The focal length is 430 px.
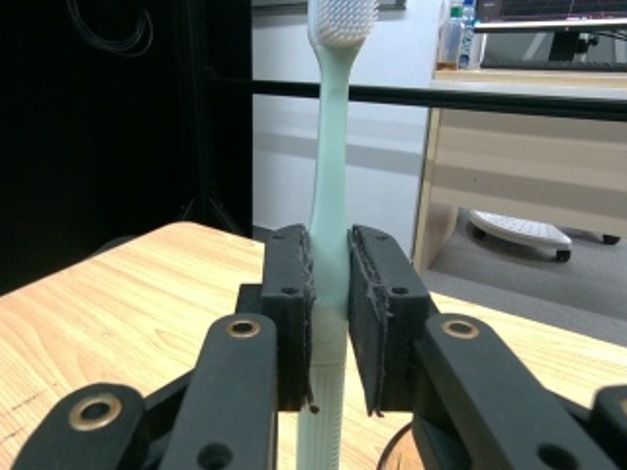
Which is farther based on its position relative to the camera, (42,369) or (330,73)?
(42,369)

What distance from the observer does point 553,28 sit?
1459 millimetres

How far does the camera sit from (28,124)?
47.62 inches

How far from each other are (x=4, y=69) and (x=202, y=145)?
0.597m

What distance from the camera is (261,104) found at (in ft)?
5.355

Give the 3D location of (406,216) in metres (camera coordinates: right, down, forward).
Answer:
(0.324, -0.065, 1.512)

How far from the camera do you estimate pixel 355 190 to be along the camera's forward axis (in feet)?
5.148

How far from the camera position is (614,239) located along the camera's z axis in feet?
6.356

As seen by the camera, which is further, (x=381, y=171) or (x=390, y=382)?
(x=381, y=171)

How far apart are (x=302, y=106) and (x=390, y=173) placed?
405 millimetres

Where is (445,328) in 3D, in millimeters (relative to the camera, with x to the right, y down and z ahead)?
(22, 16, 72)

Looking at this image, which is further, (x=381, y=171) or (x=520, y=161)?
(x=381, y=171)

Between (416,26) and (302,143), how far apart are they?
0.566 m

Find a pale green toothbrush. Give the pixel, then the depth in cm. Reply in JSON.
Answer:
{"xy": [330, 177], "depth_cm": 10.1}

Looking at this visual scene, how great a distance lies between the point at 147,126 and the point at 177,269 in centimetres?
125.5

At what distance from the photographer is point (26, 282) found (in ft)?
4.493

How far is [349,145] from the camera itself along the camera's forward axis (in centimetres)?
151.8

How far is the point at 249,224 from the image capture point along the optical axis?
5.535ft
